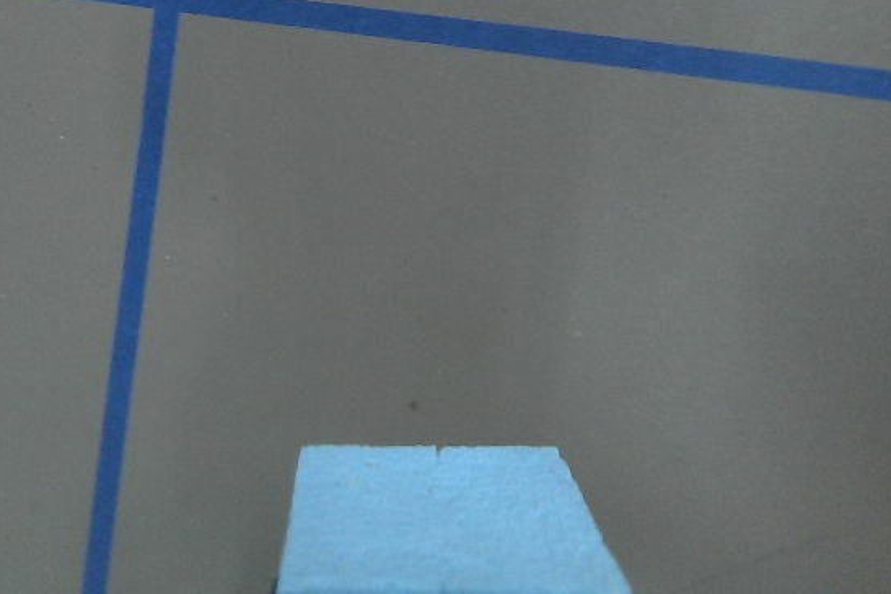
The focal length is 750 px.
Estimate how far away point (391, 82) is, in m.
0.27
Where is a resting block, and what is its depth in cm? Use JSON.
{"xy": [385, 519], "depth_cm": 13.1}
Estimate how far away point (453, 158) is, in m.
0.27
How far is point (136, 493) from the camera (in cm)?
29.2
